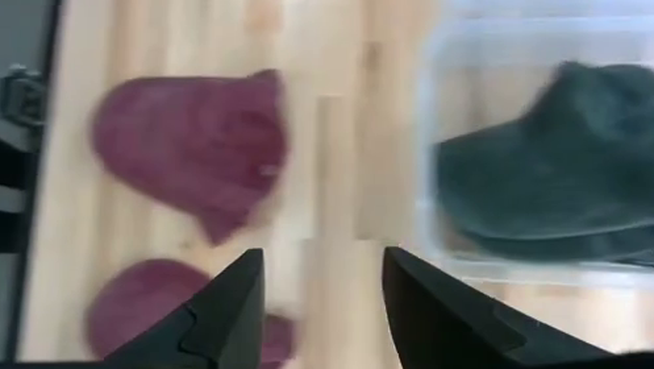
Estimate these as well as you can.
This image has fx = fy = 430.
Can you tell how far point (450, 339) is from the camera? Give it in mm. 72 millimeters, roughly.
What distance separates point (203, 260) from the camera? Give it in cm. That's 44.8 centimeters.
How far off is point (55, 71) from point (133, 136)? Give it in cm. 16.9 centimeters
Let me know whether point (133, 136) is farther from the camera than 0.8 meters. Nope.
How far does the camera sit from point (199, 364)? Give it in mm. Its depth is about 55 millimeters.
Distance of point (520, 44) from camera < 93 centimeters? Yep.
